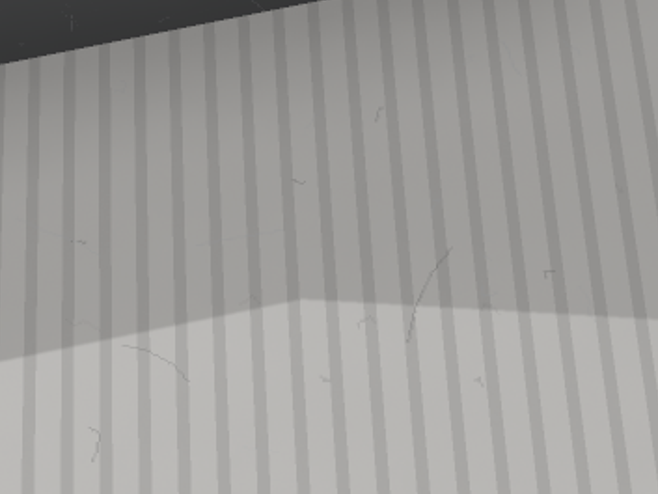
Q1. how far away is point (114, 32) from the camera in this shot
A rough figure will do.
A1. 56 centimeters

Q2. From the camera, how far is point (43, 17)? A rough figure will do.
A2. 55 centimeters

Q3. What is the distance between the camera and point (194, 204)? A rough figure will do.
A3. 54 centimeters

Q4. What's the spatial distance between point (43, 17) and point (194, 204)? A rough figure will do.
A4. 6 centimeters

Q5. Estimate, in the real 3D scene, the distance from point (114, 32) to point (185, 360). A rough figure will do.
A5. 9 centimeters

Q6. Work out how far point (543, 103) is from the camera's viewpoint. A rough figure will do.
A6. 55 centimeters

